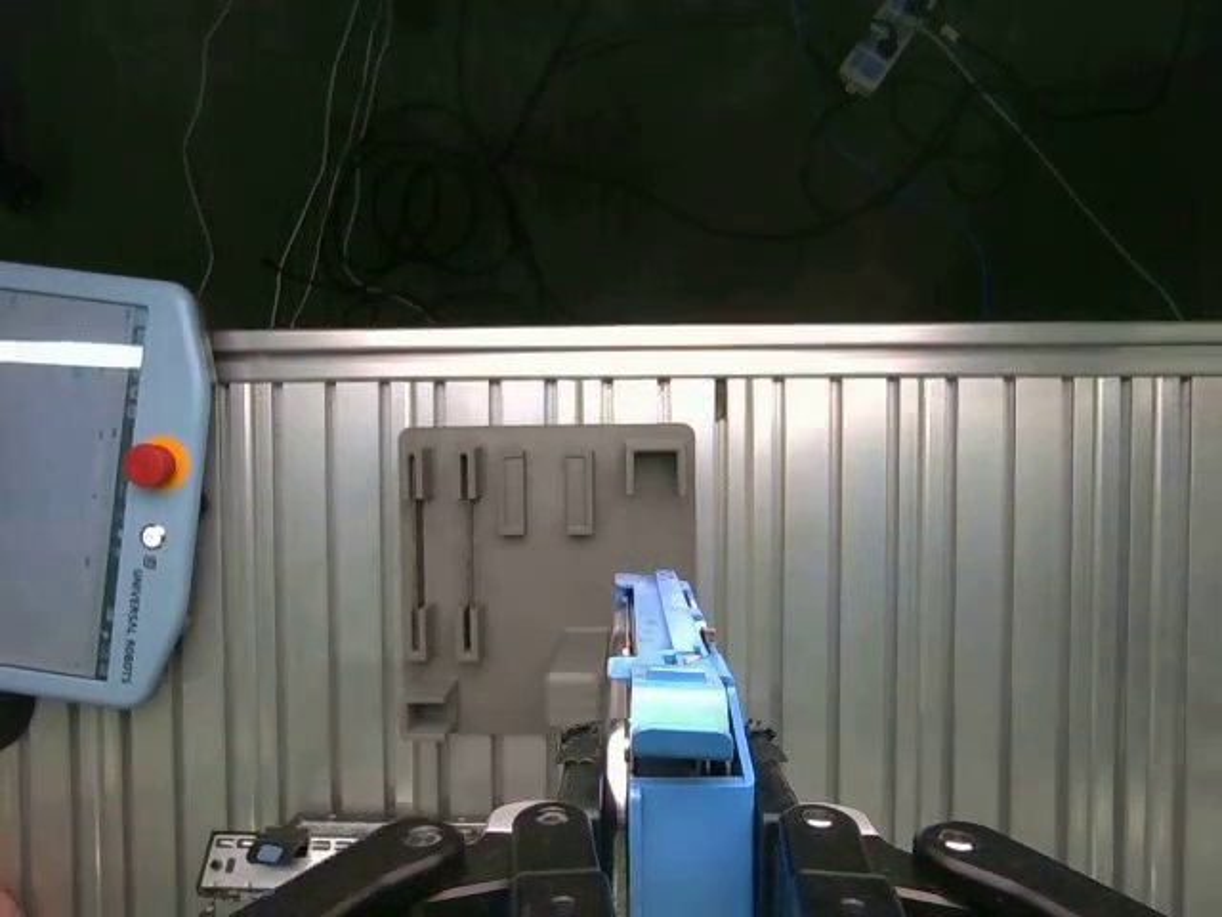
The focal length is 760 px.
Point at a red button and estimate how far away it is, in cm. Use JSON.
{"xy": [147, 465], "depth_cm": 48.8}
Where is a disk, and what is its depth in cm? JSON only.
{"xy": [682, 767], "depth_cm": 13.0}
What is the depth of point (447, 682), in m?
0.519
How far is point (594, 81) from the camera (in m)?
1.344
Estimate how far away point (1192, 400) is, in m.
0.515
